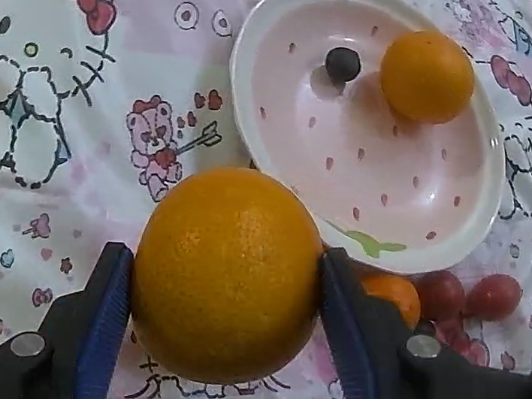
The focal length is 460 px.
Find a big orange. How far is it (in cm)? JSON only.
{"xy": [227, 273], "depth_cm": 10.1}
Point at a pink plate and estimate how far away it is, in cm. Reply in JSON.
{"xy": [446, 250], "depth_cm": 23.5}
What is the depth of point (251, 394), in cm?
19.9
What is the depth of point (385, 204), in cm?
26.3
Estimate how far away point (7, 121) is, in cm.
20.2
